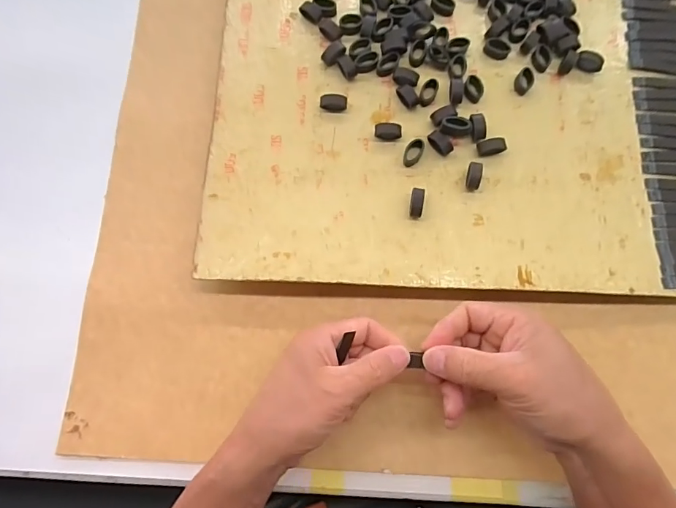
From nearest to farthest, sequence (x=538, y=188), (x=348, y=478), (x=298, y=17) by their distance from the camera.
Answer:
(x=348, y=478)
(x=538, y=188)
(x=298, y=17)

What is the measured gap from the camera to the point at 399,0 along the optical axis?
0.38m

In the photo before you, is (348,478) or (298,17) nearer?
(348,478)

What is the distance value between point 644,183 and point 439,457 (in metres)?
0.27

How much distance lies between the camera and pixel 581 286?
326 mm

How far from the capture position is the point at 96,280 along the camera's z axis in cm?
35.5

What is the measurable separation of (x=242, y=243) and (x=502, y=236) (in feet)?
0.66

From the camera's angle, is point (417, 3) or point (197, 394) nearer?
point (197, 394)

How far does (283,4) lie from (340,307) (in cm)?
27.5

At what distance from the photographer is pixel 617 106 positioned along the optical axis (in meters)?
0.37

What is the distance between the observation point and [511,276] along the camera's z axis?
0.33 meters

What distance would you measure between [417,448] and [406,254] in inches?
5.66

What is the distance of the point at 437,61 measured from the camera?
37.2 cm

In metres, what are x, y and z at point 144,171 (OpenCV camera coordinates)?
(-0.166, -0.070, 0.374)

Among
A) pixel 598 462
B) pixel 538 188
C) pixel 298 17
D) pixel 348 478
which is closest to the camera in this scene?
pixel 598 462

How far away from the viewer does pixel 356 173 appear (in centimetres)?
35.5

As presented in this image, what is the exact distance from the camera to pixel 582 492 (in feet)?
0.91

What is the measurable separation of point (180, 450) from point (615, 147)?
420mm

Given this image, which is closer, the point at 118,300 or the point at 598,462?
the point at 598,462

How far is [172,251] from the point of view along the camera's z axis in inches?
14.29

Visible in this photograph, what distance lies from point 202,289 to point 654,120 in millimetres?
400

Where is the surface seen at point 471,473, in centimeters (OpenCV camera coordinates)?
(9.5, 15.7, 31.2)

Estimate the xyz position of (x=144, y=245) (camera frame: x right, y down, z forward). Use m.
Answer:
(-0.161, -0.007, 0.363)
